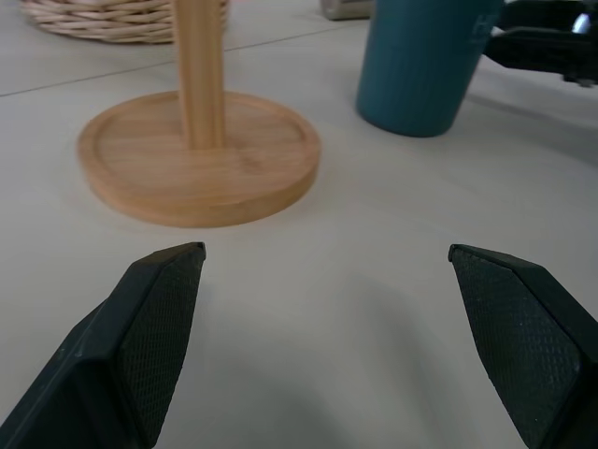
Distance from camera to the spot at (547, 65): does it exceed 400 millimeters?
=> No.
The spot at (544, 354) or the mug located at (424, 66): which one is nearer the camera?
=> The spot at (544, 354).
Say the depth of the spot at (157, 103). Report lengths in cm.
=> 23.1 centimeters.
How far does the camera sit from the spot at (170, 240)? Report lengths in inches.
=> 6.6 inches.
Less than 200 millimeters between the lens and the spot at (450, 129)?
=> No.
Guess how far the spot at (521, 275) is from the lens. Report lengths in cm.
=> 7.4 centimeters.
